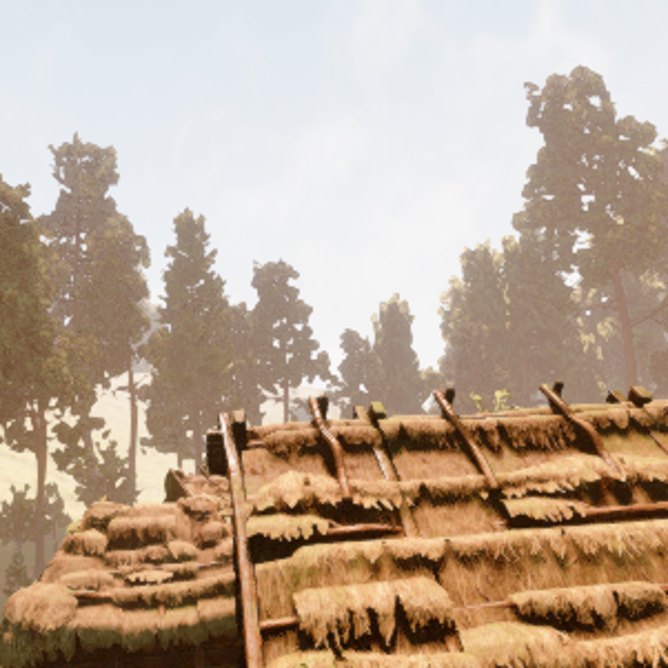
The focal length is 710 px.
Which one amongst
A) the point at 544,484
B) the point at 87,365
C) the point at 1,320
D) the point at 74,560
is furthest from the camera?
the point at 87,365

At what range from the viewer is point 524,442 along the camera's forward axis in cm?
1047

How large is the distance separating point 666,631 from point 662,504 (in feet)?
6.75

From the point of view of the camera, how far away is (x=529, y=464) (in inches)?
399

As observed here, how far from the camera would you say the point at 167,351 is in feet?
220

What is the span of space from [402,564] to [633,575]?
8.59 ft

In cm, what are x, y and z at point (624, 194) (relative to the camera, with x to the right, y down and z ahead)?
(3034, -1467, 8018)

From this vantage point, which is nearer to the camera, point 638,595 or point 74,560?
point 638,595

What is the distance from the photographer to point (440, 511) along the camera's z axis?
9284 mm

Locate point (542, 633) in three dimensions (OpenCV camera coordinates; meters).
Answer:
(2.11, 3.13, 7.58)

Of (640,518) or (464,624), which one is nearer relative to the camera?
(464,624)

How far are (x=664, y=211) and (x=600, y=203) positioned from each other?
19.9 feet

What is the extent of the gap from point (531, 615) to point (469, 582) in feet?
2.35

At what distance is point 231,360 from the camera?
69.8 metres

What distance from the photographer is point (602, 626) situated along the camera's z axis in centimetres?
788

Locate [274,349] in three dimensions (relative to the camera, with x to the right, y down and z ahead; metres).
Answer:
(-6.94, 1.89, 76.81)

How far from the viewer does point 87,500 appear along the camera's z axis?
61.1m

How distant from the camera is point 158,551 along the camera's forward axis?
16.9 m

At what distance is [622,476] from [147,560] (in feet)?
37.8

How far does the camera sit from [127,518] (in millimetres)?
17606

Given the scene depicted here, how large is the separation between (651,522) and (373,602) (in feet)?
12.3

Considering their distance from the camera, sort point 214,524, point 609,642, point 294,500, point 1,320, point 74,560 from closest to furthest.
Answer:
point 609,642 < point 294,500 < point 74,560 < point 214,524 < point 1,320

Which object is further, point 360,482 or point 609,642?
point 360,482
